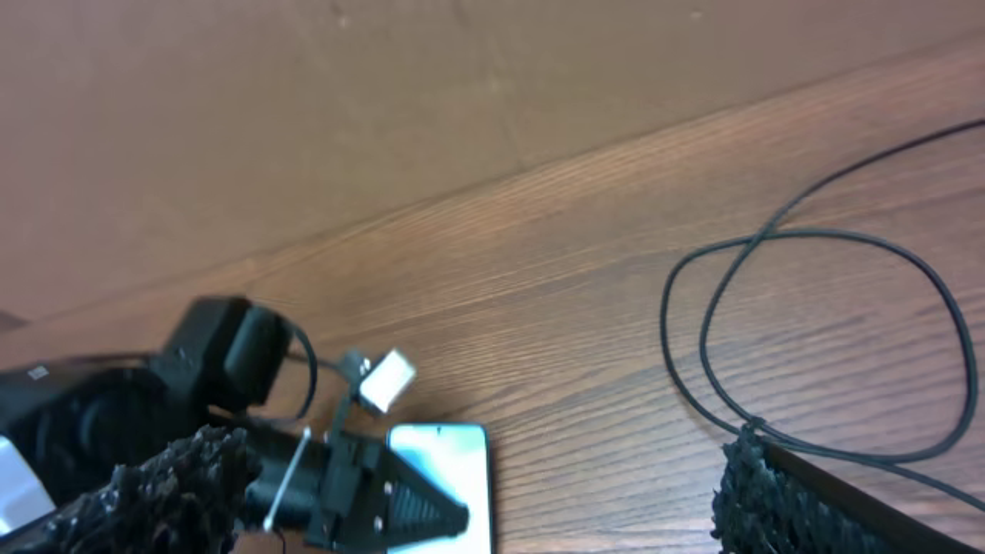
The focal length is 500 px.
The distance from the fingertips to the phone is 11.5 inches.
